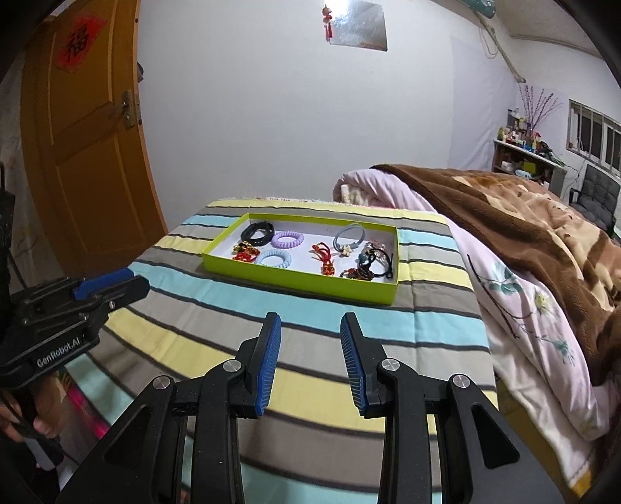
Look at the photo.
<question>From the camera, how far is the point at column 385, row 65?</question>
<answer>About 107.0 centimeters from the camera.</answer>
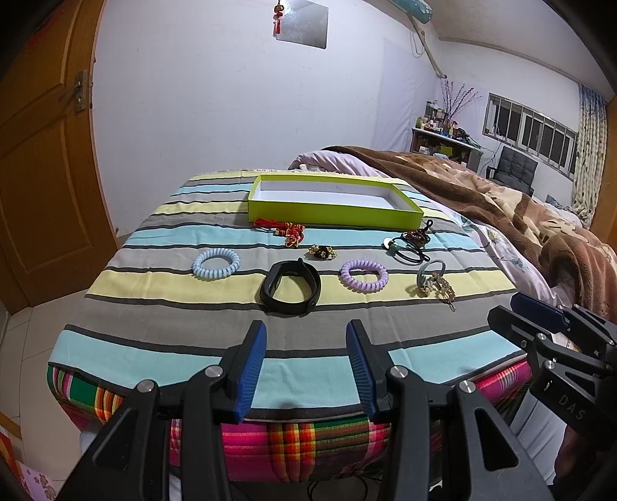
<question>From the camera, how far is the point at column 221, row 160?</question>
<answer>About 124.8 centimeters from the camera.</answer>
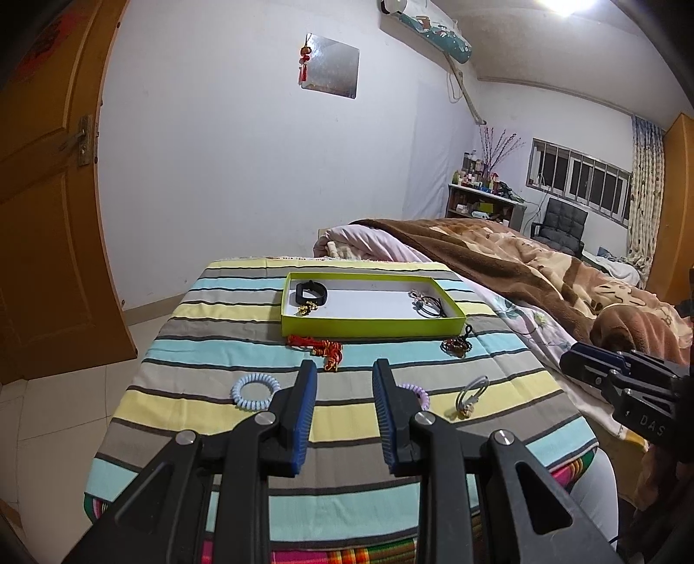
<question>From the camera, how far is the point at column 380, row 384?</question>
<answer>About 10.2 centimeters from the camera.</answer>
